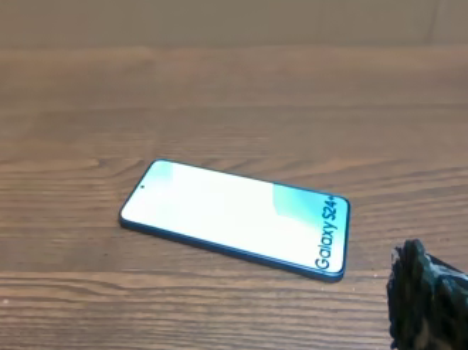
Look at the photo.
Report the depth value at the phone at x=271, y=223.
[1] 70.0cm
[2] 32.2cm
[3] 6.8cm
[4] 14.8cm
2

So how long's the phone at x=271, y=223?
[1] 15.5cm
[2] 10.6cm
1

